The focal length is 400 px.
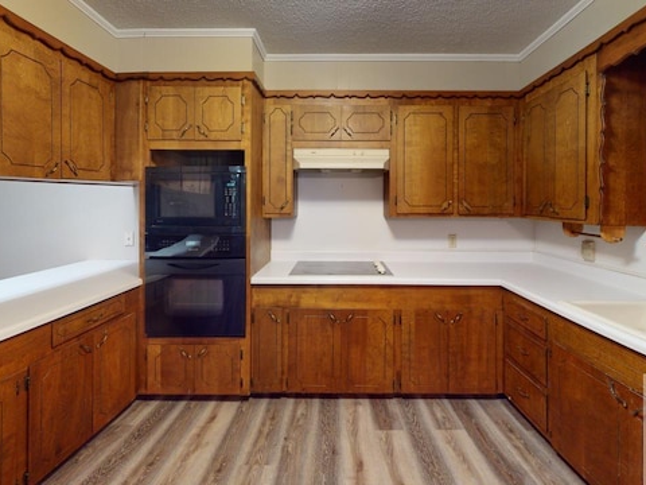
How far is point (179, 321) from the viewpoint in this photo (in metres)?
2.66

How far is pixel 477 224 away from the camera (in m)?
3.26

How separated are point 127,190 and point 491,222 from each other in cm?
290

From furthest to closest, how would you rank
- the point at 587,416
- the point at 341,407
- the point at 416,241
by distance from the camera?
the point at 416,241 > the point at 341,407 > the point at 587,416

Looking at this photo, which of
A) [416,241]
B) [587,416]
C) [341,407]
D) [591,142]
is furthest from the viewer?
[416,241]

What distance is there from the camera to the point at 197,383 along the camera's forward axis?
8.75ft

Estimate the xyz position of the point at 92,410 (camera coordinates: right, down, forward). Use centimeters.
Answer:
(-125, 91, 220)

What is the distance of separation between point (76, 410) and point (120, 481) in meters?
0.42

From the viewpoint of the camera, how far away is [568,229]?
2.60 m

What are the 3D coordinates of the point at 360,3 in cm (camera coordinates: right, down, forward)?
(22, -140, 232)

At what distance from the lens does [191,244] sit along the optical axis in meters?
2.61

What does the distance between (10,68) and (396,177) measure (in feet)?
7.43

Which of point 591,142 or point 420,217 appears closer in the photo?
point 591,142

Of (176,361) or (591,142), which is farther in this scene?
(176,361)

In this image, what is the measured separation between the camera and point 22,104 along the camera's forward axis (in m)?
1.89

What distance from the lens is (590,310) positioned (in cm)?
188

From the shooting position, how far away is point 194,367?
8.75 ft

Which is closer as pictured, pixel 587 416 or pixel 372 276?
pixel 587 416

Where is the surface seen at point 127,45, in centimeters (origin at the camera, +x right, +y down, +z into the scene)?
(-129, -131, 268)

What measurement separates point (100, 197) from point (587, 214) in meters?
3.23

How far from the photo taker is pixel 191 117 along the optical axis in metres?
2.62

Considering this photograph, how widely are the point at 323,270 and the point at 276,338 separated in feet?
1.95

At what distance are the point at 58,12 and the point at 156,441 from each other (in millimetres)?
2422
